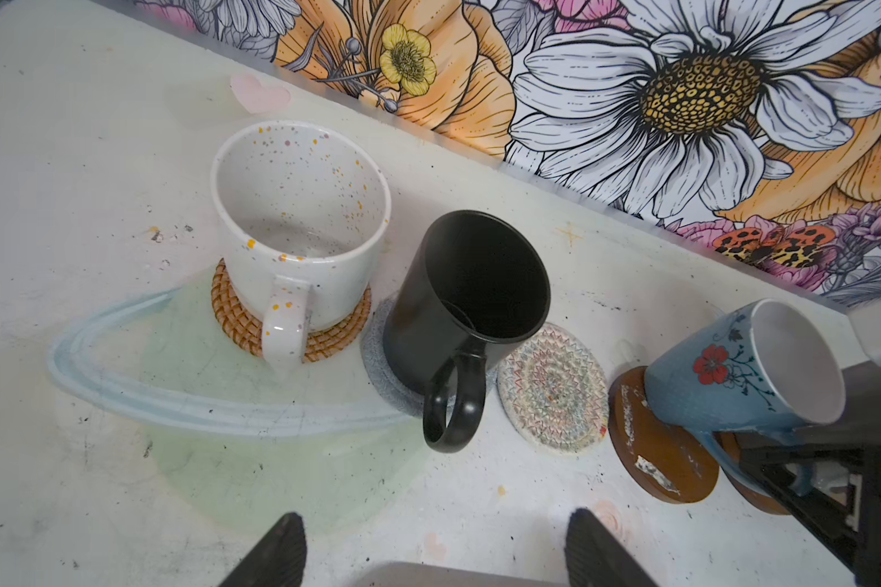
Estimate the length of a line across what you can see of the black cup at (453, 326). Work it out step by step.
Physical size ≈ 12.0 cm
Opposite edges: (413, 390), (515, 230)
Size in the image = √((515 - 413)² + (390 - 230)²) = 190 px
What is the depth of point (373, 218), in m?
0.227
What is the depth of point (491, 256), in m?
0.250
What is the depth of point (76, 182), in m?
0.261
